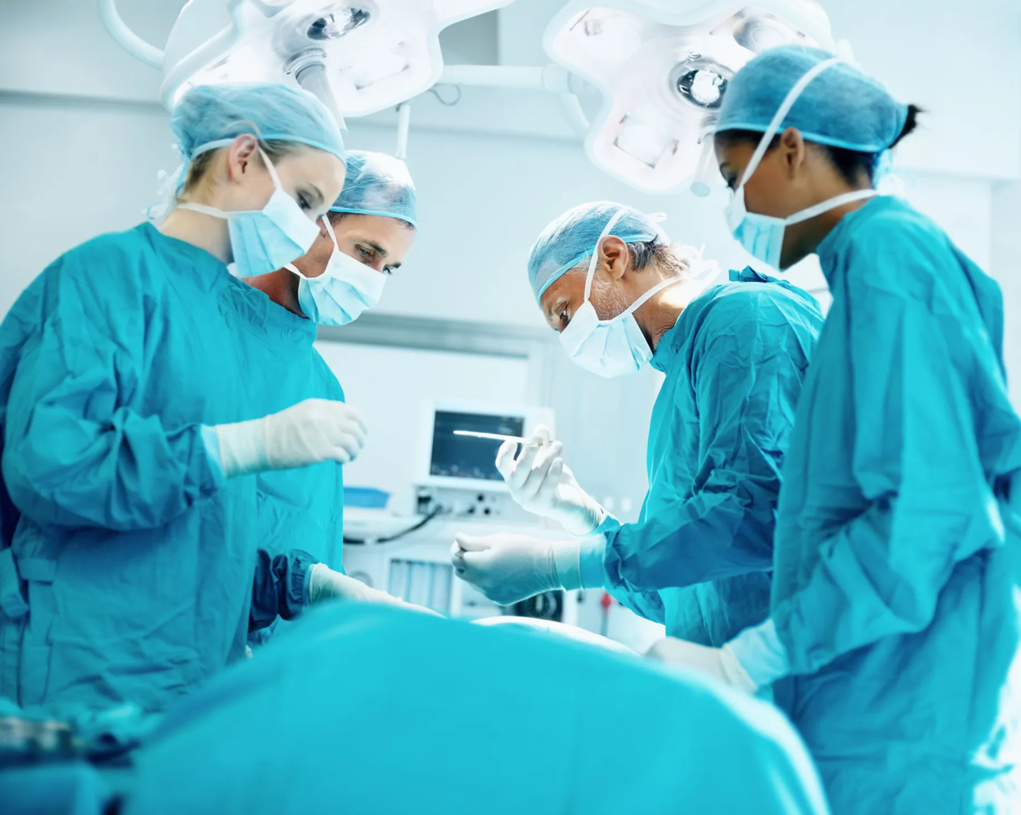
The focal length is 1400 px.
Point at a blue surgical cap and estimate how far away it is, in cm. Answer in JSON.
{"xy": [818, 104], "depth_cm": 164.5}
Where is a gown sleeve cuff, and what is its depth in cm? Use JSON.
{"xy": [761, 653], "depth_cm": 148.0}
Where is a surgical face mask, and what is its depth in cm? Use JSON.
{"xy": [769, 225], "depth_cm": 169.4}
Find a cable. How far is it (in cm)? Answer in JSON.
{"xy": [401, 531], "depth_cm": 319.7}
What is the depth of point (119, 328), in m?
1.62
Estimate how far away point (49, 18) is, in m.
3.70
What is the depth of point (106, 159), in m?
3.70
